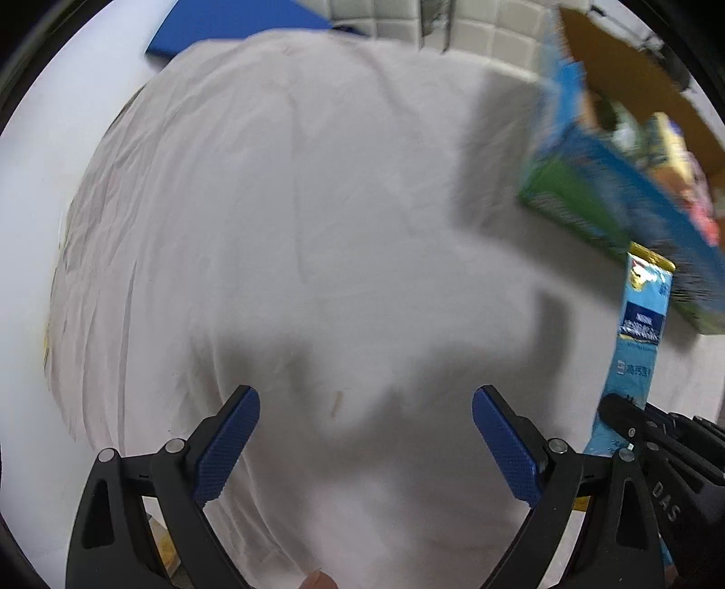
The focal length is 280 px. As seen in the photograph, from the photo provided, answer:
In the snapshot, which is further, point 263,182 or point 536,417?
point 263,182

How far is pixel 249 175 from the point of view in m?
0.208

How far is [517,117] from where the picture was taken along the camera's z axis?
0.617 ft

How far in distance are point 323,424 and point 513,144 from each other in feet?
0.885

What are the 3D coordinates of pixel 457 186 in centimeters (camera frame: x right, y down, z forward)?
(7.0, -9.0, 18.6)

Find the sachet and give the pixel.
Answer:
[639, 335]

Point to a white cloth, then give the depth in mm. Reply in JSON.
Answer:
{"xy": [295, 204], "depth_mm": 199}

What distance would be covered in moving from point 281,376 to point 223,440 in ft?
0.350

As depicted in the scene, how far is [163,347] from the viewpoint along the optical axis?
0.197 meters

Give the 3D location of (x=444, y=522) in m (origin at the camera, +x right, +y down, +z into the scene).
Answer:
(0.060, 0.159, 0.154)

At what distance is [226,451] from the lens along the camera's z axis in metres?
0.077

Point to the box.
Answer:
(602, 190)

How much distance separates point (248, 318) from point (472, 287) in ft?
0.521

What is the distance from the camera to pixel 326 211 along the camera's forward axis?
194 millimetres

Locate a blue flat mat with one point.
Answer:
(236, 22)

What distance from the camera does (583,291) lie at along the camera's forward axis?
0.539 feet

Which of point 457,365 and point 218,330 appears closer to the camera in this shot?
point 457,365

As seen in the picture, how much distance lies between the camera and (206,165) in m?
0.217

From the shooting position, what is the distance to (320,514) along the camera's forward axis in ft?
0.540

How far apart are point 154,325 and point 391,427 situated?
220mm
